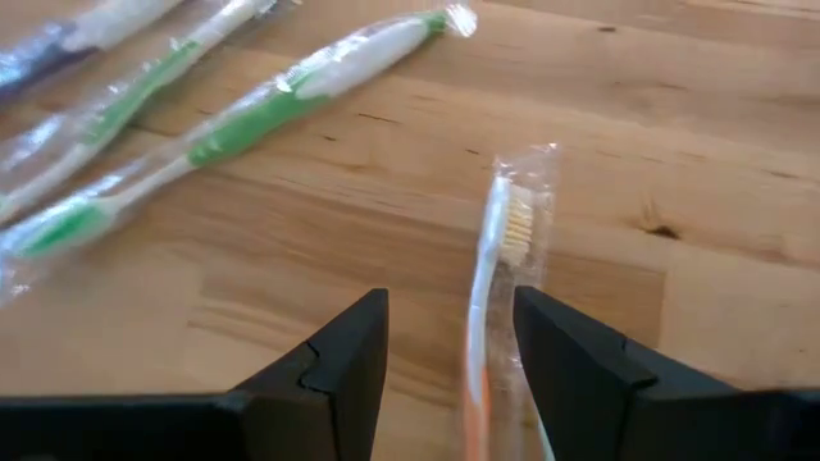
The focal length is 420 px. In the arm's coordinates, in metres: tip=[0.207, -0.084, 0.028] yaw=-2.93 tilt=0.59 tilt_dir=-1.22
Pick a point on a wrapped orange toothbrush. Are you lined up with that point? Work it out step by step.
Wrapped orange toothbrush: at (493, 301)
Where the gripper would land: (458, 306)
Offset right in the image ≈ 0.012 m
Offset up in the image ≈ 0.002 m
Image right, in the arm's axes = (cos(yaw), sin(yaw)) = (cos(-2.93), sin(-2.93)) = (-0.978, -0.210)
Image up, in the arm's axes = (-sin(yaw), cos(yaw)) = (0.210, -0.978)
Move = offset right * image right + offset up * image up = 0.012 * (-0.978, -0.210) + 0.002 * (0.210, -0.978) = (-0.011, -0.004) m
Goal = tip + move = (0.207, -0.084) + (-0.011, -0.004) = (0.196, -0.088) m
Distance to move = sqrt((-0.011)^2 + (-0.004)^2) = 0.012 m
Lined up (within 0.02 m)? 0.012 < 0.02, so yes
